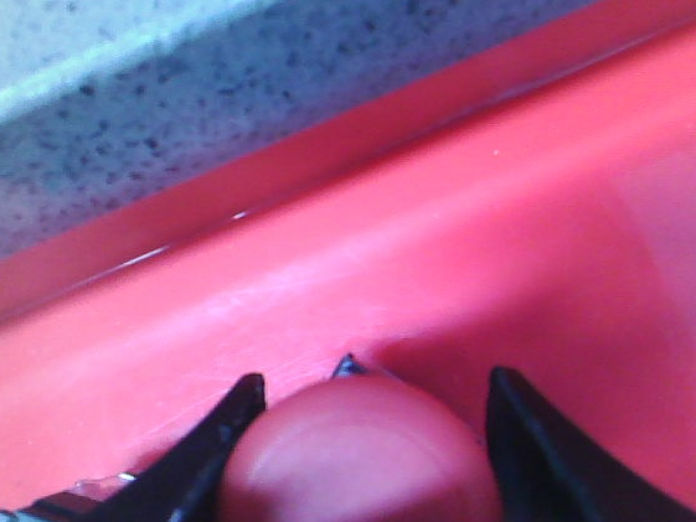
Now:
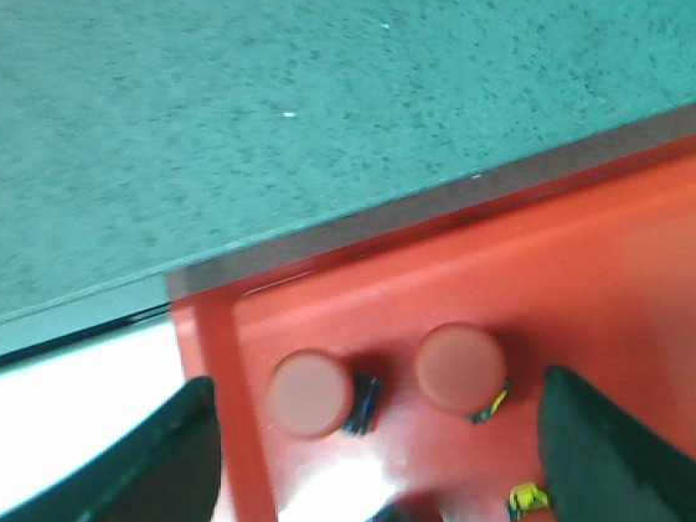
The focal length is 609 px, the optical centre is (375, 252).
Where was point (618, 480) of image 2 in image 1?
on the gripper
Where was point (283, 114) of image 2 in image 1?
out of view
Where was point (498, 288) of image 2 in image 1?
[465, 281]
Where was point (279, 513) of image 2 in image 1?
out of view
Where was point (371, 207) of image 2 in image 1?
[35, 102]
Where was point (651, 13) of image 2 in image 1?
out of view
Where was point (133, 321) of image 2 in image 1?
out of view
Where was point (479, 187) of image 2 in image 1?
[381, 30]
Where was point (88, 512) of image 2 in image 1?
on the gripper
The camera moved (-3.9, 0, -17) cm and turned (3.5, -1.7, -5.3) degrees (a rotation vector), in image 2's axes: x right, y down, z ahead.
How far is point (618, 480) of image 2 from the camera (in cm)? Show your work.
In image 1: it moves with the camera, so can't triangulate
Estimated depth ≈ 8.2 cm
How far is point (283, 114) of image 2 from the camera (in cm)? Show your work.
In image 1: out of view, so can't triangulate
Estimated depth ≈ 26.9 cm
